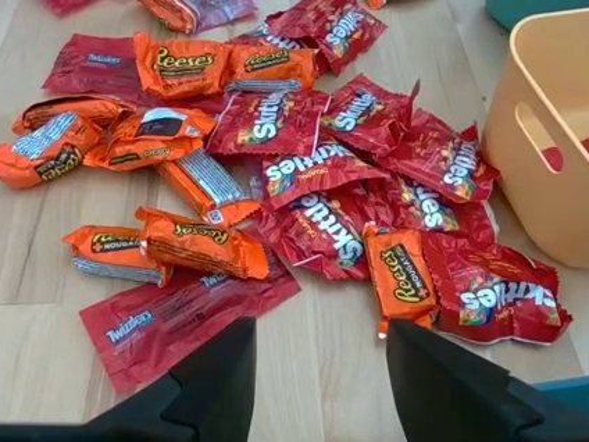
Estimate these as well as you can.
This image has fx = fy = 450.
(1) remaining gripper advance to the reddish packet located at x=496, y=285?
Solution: 12.4 cm in the pointing direction.
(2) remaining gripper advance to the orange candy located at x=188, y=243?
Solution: 13.0 cm in the pointing direction.
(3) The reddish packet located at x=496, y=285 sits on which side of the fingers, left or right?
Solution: I'd say right.
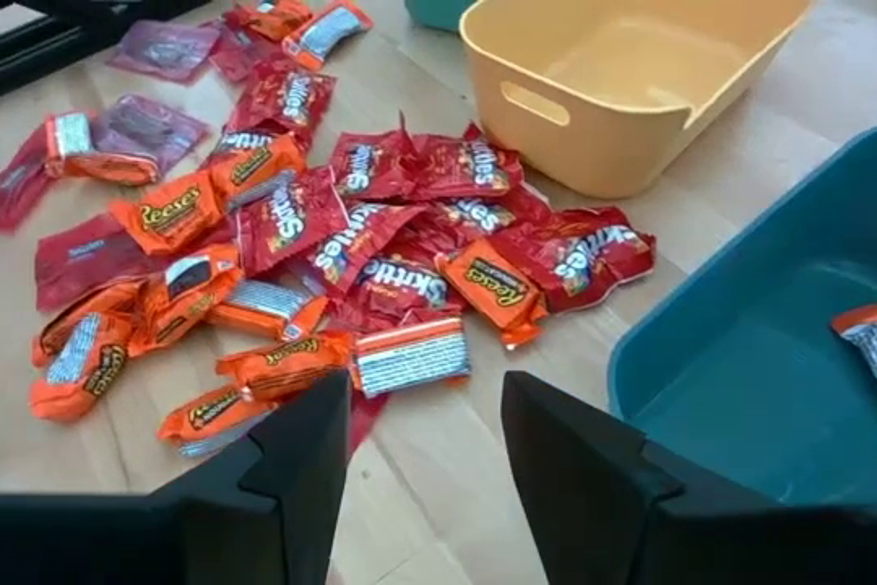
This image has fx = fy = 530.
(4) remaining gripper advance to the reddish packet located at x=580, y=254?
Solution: 17.6 cm in the pointing direction.
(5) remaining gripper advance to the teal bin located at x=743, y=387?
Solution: 12.0 cm in the pointing direction.
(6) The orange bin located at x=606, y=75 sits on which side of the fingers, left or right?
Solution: I'd say right.
